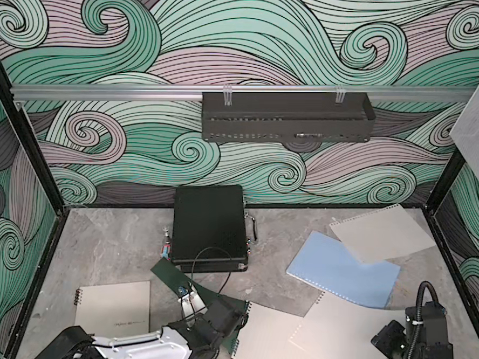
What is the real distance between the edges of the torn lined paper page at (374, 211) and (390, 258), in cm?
18.0
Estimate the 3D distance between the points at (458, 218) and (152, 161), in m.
0.920
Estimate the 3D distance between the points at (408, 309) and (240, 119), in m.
0.583
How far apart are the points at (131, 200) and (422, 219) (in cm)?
91.5
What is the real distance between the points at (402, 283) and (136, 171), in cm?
83.3
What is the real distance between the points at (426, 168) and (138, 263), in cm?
89.5
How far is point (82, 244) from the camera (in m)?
1.142
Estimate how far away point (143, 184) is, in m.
1.242
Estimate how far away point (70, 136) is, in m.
1.096
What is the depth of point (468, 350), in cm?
93.7
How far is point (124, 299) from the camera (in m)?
1.019
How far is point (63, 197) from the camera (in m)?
1.254
